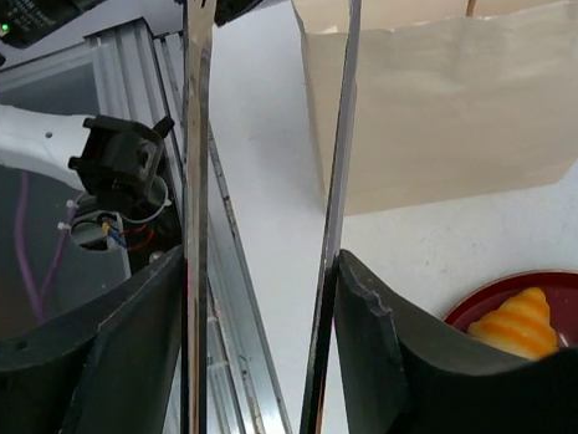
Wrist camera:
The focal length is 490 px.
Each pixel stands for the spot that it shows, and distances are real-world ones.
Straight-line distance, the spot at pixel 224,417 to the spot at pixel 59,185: thirty-six centimetres.
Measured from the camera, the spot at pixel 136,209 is fifty-five centimetres away.
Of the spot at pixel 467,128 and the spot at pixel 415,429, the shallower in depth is the spot at pixel 415,429.
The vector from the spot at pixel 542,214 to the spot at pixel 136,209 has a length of forty-five centimetres.
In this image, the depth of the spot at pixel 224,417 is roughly fifty centimetres.
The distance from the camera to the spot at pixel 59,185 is sixty-three centimetres.
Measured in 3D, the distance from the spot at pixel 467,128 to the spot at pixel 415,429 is thirty-seven centimetres.
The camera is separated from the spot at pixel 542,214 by fifty-four centimetres.
